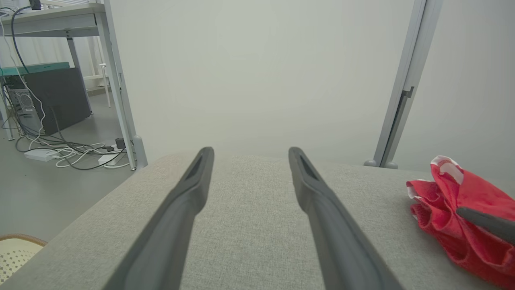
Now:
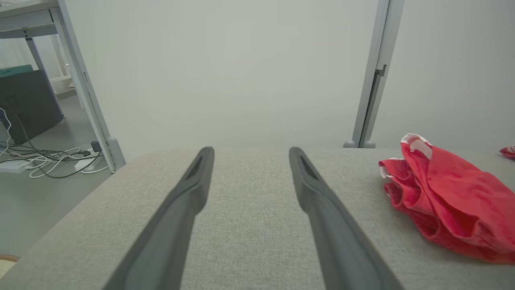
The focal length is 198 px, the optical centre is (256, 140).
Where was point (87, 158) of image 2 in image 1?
[111, 154]
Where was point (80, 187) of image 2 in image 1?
[101, 180]
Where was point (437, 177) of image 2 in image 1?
[467, 202]
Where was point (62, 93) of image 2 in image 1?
[92, 90]
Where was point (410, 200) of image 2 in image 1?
[438, 222]
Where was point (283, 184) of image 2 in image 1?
hidden
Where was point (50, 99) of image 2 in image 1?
[82, 95]
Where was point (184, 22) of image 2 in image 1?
[218, 33]
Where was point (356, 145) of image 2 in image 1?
[377, 165]
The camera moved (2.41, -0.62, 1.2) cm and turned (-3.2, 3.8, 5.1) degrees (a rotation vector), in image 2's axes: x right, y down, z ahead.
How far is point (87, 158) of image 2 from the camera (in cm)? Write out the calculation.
In image 1: (111, 154)
Lens distortion: small
Corrected for the turn = (111, 154) rotated by (3.2, -3.8, -5.1) degrees = (92, 157)
Parallax in x = 92 - 87 = 5 px, too small to triangulate
Depth ≈ 117.0 cm
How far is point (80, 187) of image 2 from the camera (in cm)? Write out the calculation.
In image 1: (101, 180)
Lens distortion: too large to triangulate
Depth ≈ 99.0 cm
